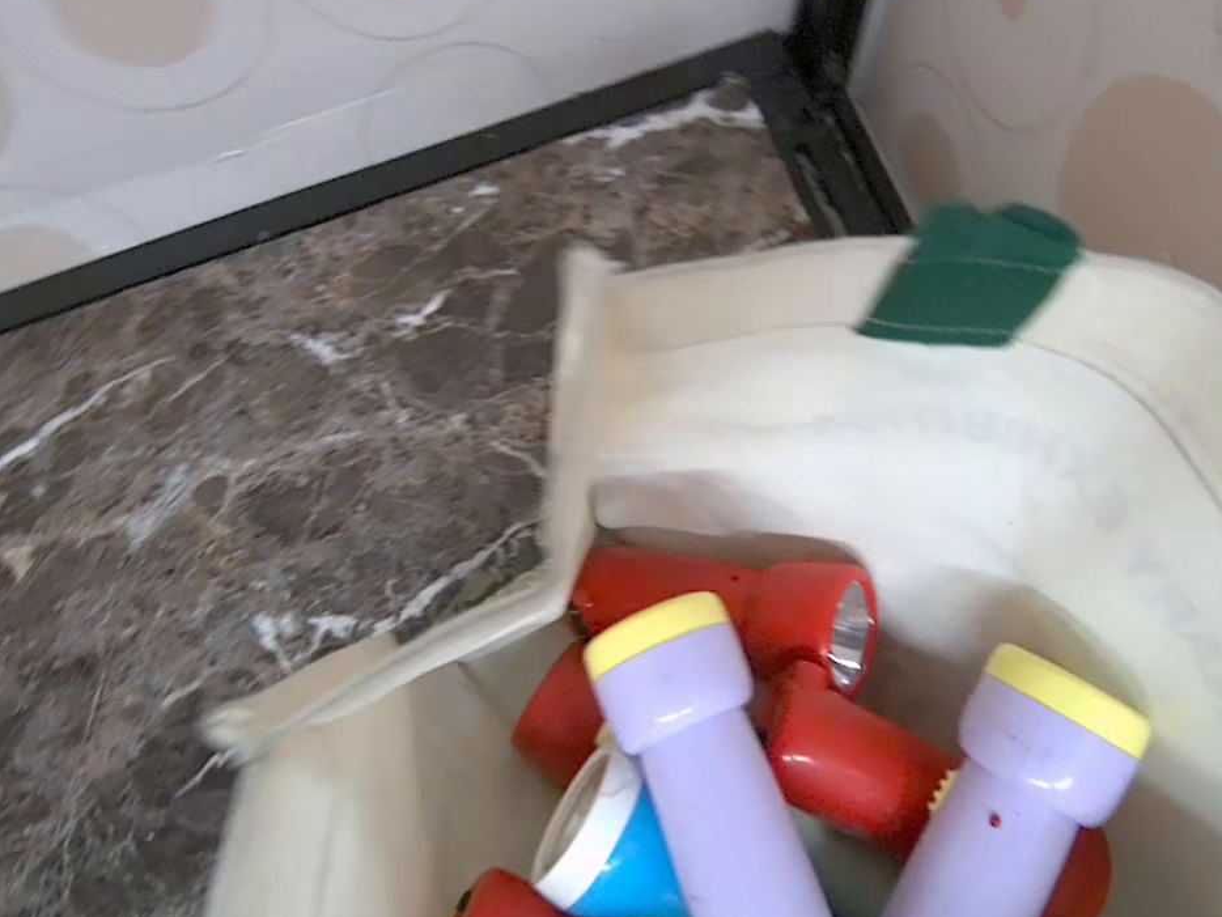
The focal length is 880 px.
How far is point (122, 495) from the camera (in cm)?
39.6
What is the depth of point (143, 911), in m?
0.349
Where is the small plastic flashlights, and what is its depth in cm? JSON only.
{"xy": [717, 797], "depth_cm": 24.4}
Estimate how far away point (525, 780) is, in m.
0.353
